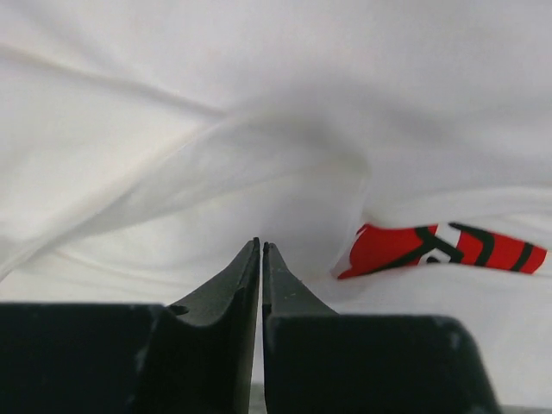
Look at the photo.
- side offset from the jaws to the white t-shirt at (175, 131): left: 0.041 metres
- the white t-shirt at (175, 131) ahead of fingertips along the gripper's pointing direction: 0.045 metres
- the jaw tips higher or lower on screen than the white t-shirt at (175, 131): lower
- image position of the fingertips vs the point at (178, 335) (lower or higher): higher
